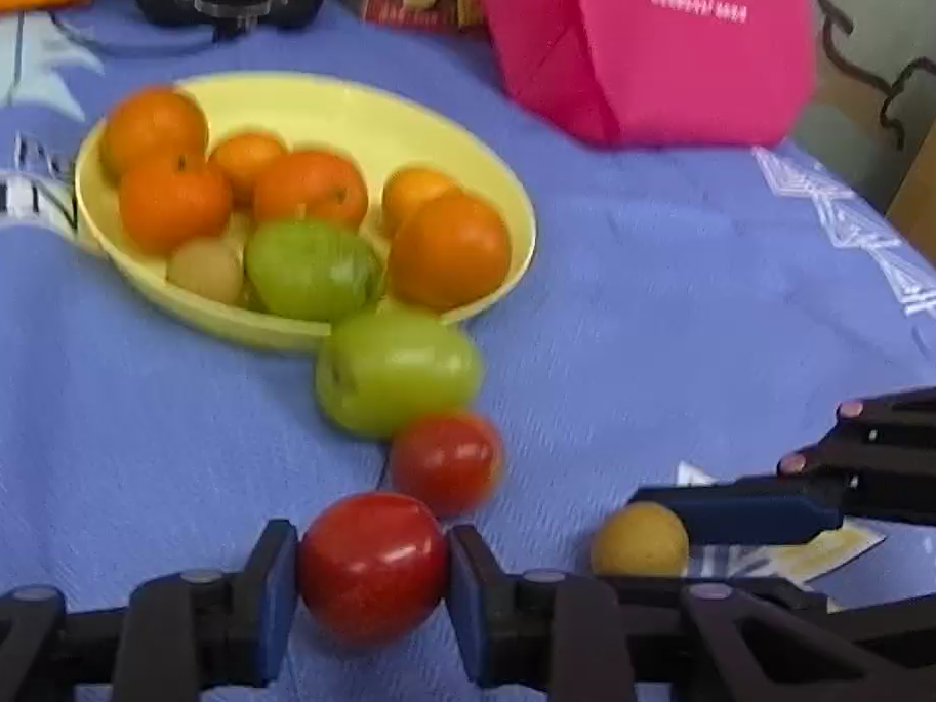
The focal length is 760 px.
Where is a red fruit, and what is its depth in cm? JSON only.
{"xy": [372, 566], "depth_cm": 13.2}
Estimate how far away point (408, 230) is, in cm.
25.9
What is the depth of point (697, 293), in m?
0.33
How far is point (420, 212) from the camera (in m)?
0.26
